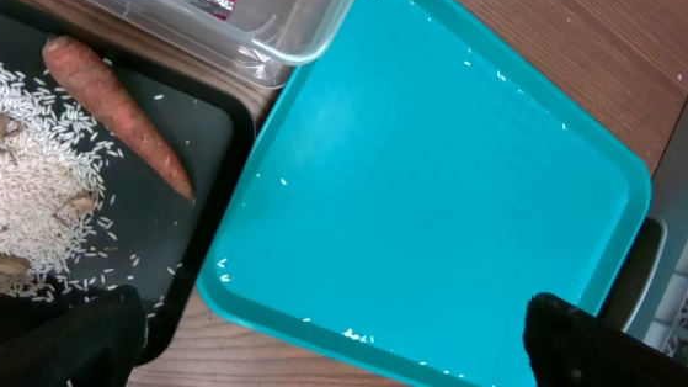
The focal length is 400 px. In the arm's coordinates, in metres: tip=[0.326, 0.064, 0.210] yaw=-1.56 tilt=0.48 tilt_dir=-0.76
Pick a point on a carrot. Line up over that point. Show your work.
Carrot: pixel (81, 73)
Spot straight below the gripper: (238, 180)
Offset right in the picture: about -0.091 m
Offset up in the picture: about 0.070 m
Picture right, in the arm's axes = (cos(yaw), sin(yaw)) = (cos(-1.56), sin(-1.56)) = (0.011, -1.000)
Picture up, in the arm's axes = (-sin(yaw), cos(yaw)) = (1.000, 0.011)
Move = offset right * picture right + offset up * picture up = -0.091 * (0.011, -1.000) + 0.070 * (1.000, 0.011) = (0.069, 0.092) m
New position = tip + move = (0.326, 0.064) + (0.069, 0.092) = (0.395, 0.156) m
Length of the move = sqrt(0.069^2 + 0.092^2) = 0.115 m
Lined up before the move (within 0.02 m)? 0.115 >= 0.02, so no
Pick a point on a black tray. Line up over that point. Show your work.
Black tray: pixel (166, 227)
Spot straight below the gripper: (238, 180)
Offset right in the picture: about -0.050 m
Offset up in the picture: about -0.032 m
Picture right, in the arm's axes = (cos(yaw), sin(yaw)) = (cos(-1.56), sin(-1.56)) = (0.011, -1.000)
Picture up, in the arm's axes = (-sin(yaw), cos(yaw)) = (1.000, 0.011)
Move = offset right * picture right + offset up * picture up = -0.050 * (0.011, -1.000) + (-0.032) * (1.000, 0.011) = (-0.033, 0.050) m
New position = tip + move = (0.326, 0.064) + (-0.033, 0.050) = (0.293, 0.114) m
Length of the move = sqrt((-0.033)^2 + 0.050^2) = 0.060 m
Lined up before the move (within 0.02 m)? 0.060 >= 0.02, so no
